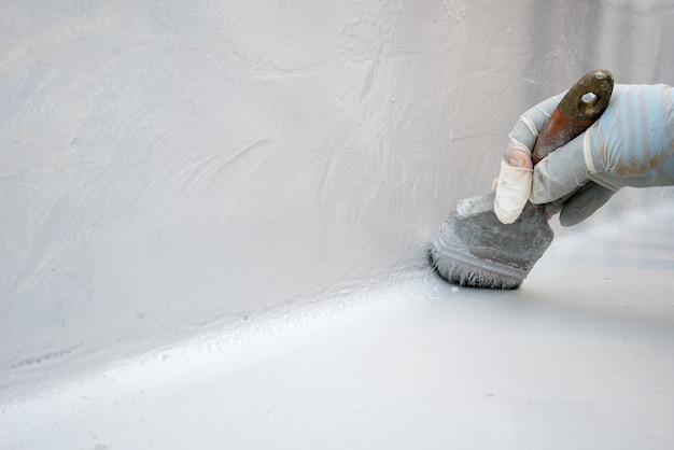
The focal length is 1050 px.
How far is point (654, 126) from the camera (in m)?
0.629
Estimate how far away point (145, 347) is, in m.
0.586
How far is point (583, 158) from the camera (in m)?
0.655
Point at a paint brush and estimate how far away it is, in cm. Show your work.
Pixel: (531, 230)
Opposite edges: (460, 284), (606, 71)
Span in the image = √((606 − 460)² + (284 − 71)²) = 258 px
Actual span ≈ 18.0 cm
Distance = focal length × actual span / span in the image = 1050 × 18.0 / 258 = 73.3 cm
